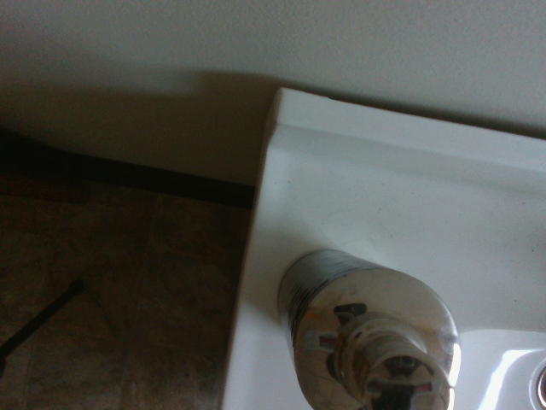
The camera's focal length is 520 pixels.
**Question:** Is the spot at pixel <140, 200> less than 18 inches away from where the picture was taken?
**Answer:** No

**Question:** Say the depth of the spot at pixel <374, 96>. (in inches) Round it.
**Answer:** ~11 inches

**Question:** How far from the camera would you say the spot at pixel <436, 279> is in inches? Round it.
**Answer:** ~13 inches

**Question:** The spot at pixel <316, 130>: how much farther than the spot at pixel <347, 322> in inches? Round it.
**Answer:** ~4 inches

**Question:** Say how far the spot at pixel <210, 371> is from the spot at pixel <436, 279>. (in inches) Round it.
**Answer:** ~37 inches

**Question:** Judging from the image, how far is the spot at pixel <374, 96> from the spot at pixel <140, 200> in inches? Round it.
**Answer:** ~37 inches

